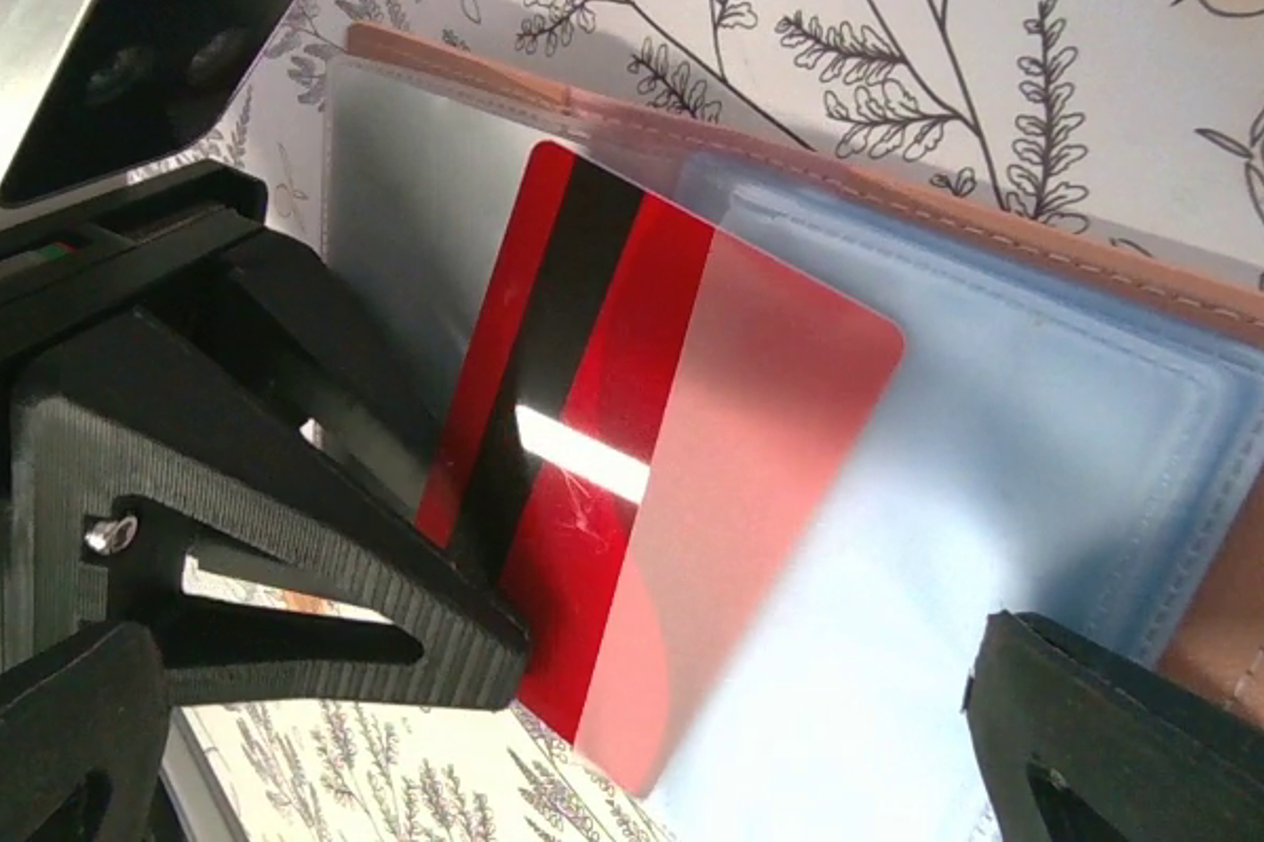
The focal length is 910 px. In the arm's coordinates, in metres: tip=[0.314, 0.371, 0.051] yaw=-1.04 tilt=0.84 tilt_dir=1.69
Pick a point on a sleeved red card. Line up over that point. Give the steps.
Sleeved red card: pixel (676, 372)
Going straight down, the gripper lands at: (759, 578)
Gap right in the picture ≈ -0.011 m
Gap up in the picture ≈ 0.026 m
Picture right, in the arm's axes = (cos(yaw), sin(yaw)) = (cos(-1.04), sin(-1.04)) = (0.506, -0.862)
Picture up, in the arm's axes = (-sin(yaw), cos(yaw)) = (0.862, 0.506)
Move = gap right × picture right + gap up × picture up = -0.011 × (0.506, -0.862) + 0.026 × (0.862, 0.506) = (0.017, 0.023) m
Target = tip + move = (0.314, 0.371) + (0.017, 0.023) = (0.331, 0.394) m
Distance to move = √(0.017² + 0.023²) = 0.029 m
Lined up to begin with (within 0.02 m)? 0.029 ≥ 0.02, so no
